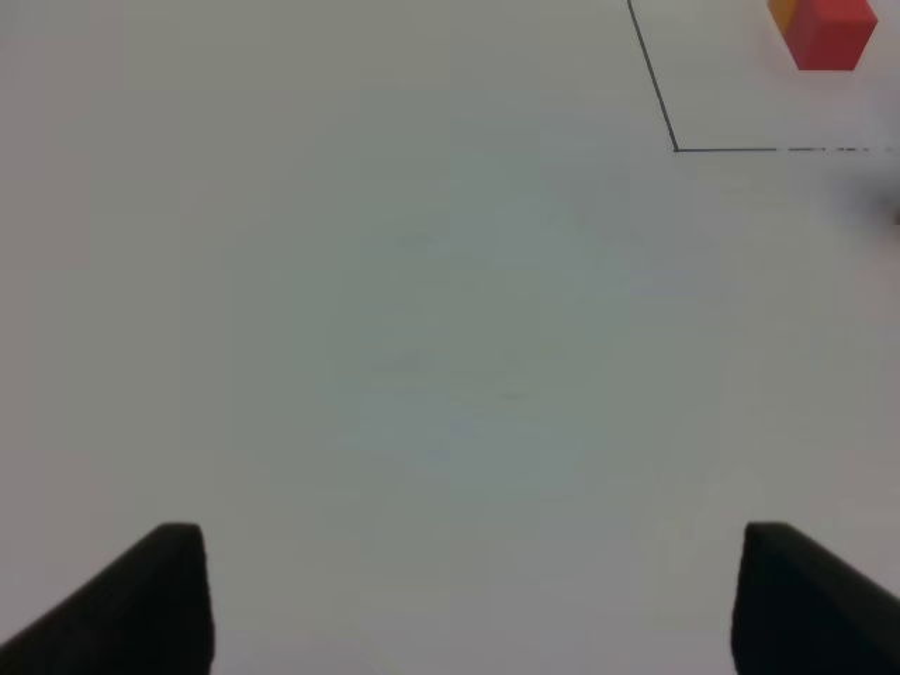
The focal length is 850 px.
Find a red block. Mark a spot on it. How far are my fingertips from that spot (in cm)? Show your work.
Where the fingertips would meet: pixel (481, 550), depth ~ 12.4 cm
Red block: pixel (830, 31), depth ~ 55.4 cm
Forward = object depth - fingertip depth = 55.4 - 12.4 = 43.0 cm
Right of the fingertips ~ 23.6 cm
Down from the fingertips ~ -23.1 cm
Straight-line distance = sqrt(forward**2 + right**2 + down**2) = sqrt(43.0**2 + 23.6**2 + (-23.1)**2) = 54.2 cm
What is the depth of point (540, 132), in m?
0.53
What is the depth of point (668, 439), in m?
0.40
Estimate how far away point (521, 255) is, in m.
0.47
